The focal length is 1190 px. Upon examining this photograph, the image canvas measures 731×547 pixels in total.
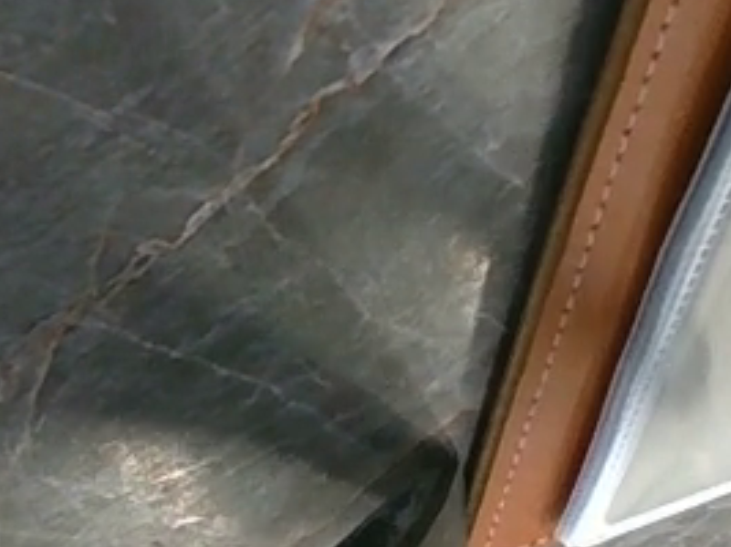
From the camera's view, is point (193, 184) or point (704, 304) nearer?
point (193, 184)

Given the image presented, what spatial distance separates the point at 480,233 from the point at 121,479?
4.3cm

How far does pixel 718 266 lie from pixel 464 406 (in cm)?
3.4

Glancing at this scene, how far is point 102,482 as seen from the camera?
123 millimetres

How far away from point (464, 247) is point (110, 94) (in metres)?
0.04

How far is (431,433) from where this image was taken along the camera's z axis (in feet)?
0.47

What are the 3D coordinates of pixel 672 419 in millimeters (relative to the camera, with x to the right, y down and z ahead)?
(40, 19, 152)

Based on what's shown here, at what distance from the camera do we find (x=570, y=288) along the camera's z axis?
13.0cm

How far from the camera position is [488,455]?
148 mm

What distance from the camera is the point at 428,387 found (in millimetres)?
136

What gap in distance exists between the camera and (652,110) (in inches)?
4.58

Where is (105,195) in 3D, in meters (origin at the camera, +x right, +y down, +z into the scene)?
(-0.020, -0.006, 0.101)

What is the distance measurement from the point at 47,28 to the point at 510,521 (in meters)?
0.10

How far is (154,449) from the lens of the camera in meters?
0.12

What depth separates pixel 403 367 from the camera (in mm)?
131

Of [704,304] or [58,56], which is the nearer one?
[58,56]

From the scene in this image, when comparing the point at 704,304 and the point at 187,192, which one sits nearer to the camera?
the point at 187,192

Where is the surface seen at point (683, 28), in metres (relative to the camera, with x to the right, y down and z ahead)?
(0.030, -0.023, 0.110)

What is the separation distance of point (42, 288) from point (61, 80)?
20mm

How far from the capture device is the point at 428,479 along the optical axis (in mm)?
137
